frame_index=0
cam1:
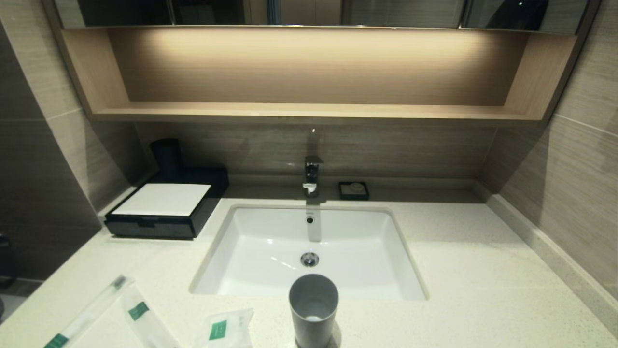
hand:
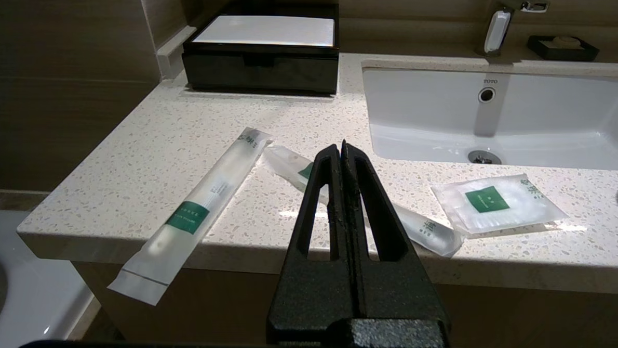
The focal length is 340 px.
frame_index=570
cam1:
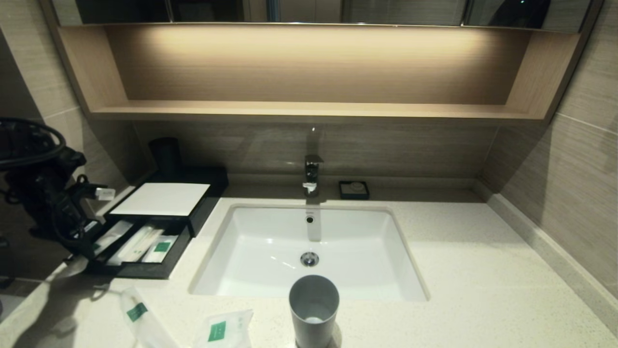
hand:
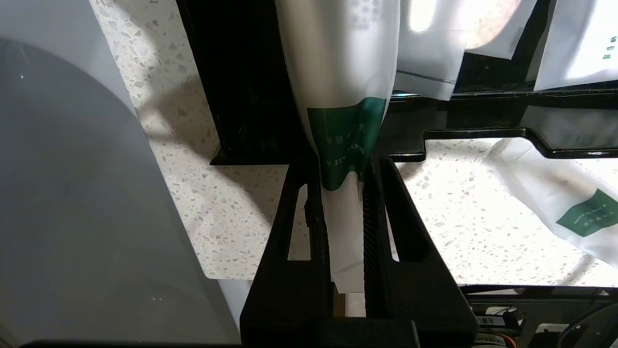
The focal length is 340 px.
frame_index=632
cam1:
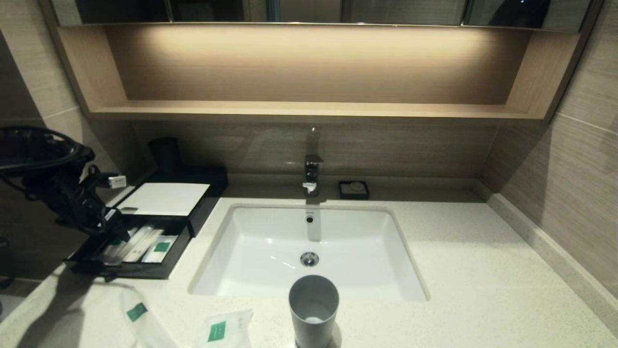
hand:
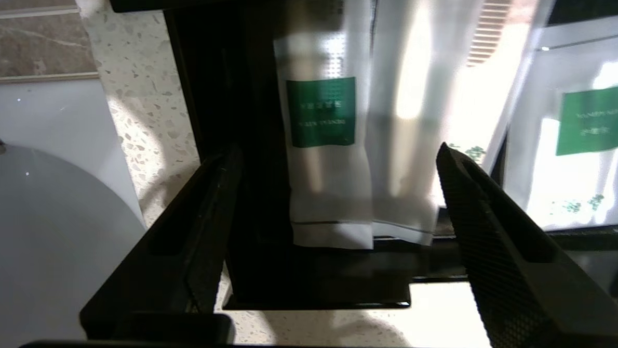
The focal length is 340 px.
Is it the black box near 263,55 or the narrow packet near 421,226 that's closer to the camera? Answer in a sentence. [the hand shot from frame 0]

I'd say the narrow packet.

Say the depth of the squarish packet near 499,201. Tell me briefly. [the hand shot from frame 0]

Roughly 30.2 centimetres from the viewpoint.

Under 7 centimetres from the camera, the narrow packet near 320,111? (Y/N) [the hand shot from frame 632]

N

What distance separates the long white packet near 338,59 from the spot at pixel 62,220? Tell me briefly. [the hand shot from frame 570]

Looks like 134.4 centimetres.

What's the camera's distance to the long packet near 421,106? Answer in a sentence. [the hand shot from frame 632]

It's 14.2 centimetres away.

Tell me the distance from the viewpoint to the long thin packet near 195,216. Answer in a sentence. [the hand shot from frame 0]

The camera is 28.7 centimetres from the long thin packet near 195,216.

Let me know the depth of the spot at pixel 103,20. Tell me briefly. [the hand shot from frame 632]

15.7 centimetres from the camera.

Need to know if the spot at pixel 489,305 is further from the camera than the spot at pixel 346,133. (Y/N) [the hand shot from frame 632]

N

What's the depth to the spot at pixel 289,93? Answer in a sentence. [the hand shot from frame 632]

I'd say 14.3 centimetres.

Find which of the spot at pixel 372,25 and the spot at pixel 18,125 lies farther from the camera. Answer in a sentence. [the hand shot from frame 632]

It would be the spot at pixel 18,125.

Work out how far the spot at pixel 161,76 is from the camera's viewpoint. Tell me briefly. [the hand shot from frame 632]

Roughly 16.7 centimetres.

